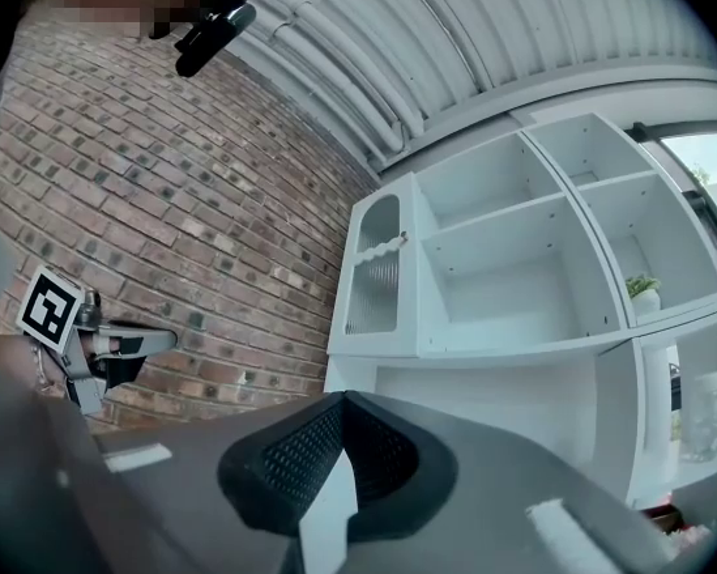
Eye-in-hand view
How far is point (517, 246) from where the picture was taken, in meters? 0.480 meters
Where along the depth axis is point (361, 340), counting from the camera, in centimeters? 51.1 centimeters
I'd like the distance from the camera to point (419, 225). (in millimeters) 574 millimeters
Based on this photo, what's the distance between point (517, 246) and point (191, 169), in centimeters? 100.9 centimeters
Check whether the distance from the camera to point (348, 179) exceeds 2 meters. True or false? false
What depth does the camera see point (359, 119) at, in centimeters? 102.0 centimeters
